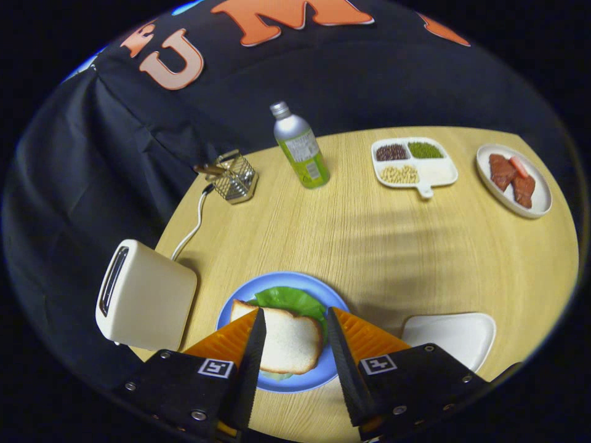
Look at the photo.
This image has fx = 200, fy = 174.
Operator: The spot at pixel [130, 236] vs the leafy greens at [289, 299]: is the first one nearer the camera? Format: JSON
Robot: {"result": false}
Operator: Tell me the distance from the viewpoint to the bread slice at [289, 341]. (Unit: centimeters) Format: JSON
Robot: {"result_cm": 20}
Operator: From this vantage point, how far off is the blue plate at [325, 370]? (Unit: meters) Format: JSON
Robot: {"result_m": 0.18}
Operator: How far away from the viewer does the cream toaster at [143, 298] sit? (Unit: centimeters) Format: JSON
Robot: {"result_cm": 23}
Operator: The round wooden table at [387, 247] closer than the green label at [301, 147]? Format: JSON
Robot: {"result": true}
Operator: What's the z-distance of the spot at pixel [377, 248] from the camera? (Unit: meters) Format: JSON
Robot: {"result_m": 0.27}
